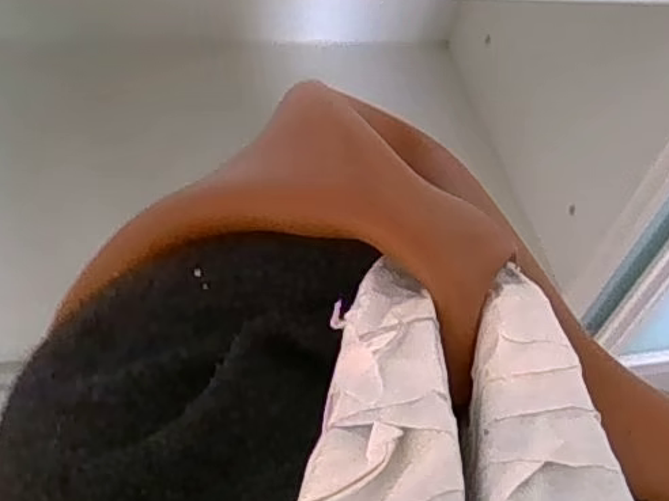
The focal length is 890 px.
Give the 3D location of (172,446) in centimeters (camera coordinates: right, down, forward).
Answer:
(-2.1, 2.6, 11.5)

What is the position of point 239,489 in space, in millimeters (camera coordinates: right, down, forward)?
(-12, 31, 114)

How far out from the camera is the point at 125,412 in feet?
0.40

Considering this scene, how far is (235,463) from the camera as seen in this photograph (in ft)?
0.38

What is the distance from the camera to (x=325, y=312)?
12.7cm

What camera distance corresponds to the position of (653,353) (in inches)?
31.41

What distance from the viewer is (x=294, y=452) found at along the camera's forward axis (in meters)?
0.12

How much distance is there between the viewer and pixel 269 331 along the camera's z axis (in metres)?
0.12

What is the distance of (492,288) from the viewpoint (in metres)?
0.12

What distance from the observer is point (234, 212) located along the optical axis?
13.8 centimetres

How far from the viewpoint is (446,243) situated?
0.401ft

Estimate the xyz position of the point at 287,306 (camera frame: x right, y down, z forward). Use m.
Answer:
(-0.007, 0.008, 0.129)
